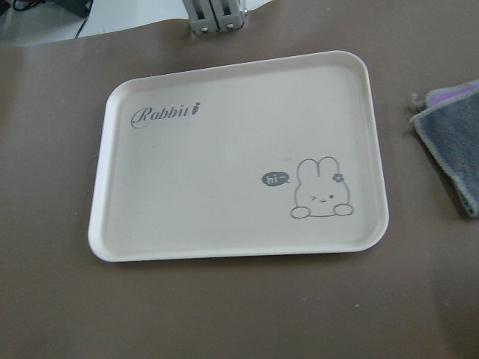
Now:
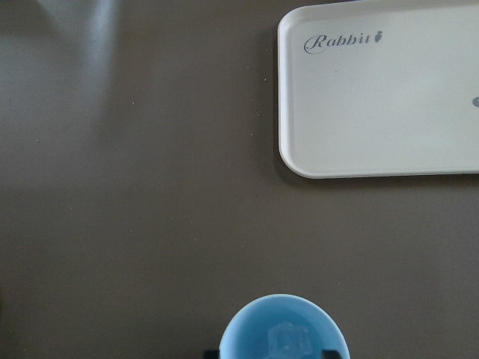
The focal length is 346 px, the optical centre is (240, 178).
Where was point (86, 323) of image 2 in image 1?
out of view
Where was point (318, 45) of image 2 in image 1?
[143, 118]
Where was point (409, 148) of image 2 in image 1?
[202, 228]
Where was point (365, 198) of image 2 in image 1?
[157, 279]
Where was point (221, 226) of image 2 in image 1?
[39, 306]
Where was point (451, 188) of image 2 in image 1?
[229, 268]
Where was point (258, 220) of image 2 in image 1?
[69, 300]
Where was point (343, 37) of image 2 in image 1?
[165, 110]
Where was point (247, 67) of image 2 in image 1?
[81, 143]
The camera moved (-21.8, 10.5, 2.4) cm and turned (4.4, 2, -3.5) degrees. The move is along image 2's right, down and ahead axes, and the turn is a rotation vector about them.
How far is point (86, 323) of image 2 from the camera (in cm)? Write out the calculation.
Same point in image 1: out of view, so can't triangulate
Estimated depth ≈ 30.9 cm
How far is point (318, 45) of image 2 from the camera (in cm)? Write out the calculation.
Same point in image 1: (143, 118)
Lens distortion: small
With the camera's turn undone = (143, 118) rotated by (-4.4, -2, 3.5) degrees = (134, 138)
Parallax in x = 134 - 318 = -184 px
Pixels from centre = 134 - 240 = -106 px
Depth = (focal length · move right - pixels from centre · move ahead) / parallax = (346 · (-21.8) - (-106) · 2.4) / (-184) = (-7542.8 - (-254.4)) / (-184) = -7288.4 / (-184) = 39.6 cm
